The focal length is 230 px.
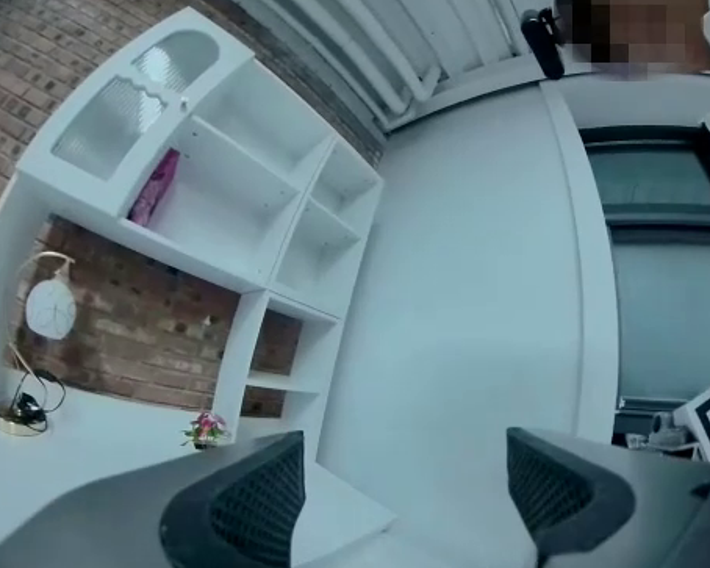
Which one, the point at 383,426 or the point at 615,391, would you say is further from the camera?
the point at 383,426

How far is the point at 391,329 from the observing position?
35.17 inches

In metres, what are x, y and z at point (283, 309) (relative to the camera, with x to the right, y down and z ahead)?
(-0.246, 0.083, 0.819)

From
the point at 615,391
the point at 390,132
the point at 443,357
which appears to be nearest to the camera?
the point at 615,391

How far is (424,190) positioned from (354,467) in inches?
49.54

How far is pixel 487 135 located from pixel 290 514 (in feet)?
4.508

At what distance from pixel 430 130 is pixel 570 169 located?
2.976 feet

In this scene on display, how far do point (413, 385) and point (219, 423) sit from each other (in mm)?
601

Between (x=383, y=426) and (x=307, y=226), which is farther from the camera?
(x=307, y=226)

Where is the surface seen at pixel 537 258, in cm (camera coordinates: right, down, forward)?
(55.4, -9.4, 59.5)

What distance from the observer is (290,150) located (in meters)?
0.966

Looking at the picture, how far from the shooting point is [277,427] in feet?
2.757

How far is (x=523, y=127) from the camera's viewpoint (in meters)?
0.826

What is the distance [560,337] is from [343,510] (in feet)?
2.406

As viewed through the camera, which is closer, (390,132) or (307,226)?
(307,226)

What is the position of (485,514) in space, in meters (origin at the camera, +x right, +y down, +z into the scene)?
(0.325, 0.632, 0.399)

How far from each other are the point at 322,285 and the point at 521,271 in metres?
0.740

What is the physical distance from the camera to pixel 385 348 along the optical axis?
87.8cm

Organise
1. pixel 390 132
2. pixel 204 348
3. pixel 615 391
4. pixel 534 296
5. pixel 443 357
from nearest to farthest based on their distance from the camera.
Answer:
pixel 615 391 < pixel 534 296 < pixel 443 357 < pixel 204 348 < pixel 390 132

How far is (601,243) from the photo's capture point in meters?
0.459

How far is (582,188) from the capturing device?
54.9cm

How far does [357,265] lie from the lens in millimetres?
901

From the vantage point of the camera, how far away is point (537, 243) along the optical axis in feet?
2.006
